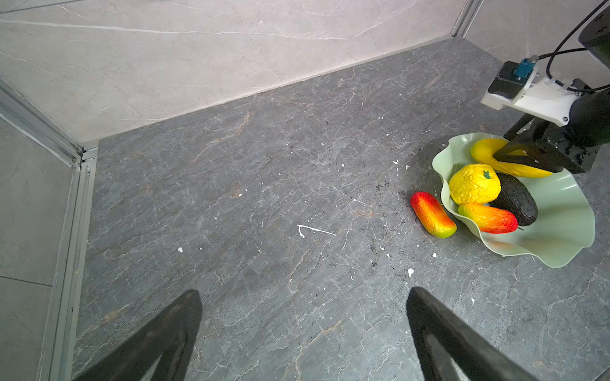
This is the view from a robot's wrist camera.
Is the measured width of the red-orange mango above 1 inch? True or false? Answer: True.
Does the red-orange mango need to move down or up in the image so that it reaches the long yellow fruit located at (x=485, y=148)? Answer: up
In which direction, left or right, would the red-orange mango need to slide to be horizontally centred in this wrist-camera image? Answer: left
